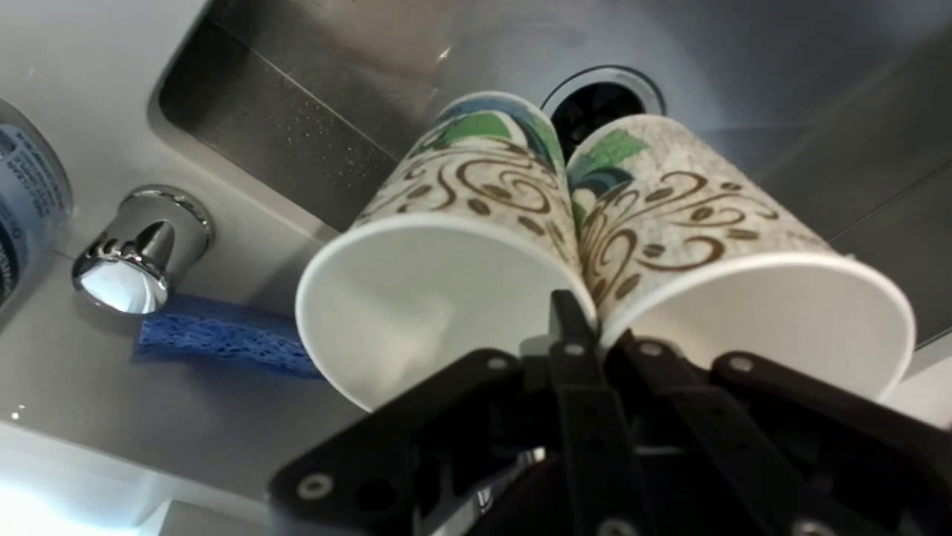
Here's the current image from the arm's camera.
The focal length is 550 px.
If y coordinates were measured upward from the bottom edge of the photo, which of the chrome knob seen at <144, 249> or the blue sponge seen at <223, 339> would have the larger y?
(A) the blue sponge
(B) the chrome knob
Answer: B
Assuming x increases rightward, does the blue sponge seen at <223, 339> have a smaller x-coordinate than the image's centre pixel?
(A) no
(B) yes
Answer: B
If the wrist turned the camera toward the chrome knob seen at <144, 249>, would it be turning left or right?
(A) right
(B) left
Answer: B
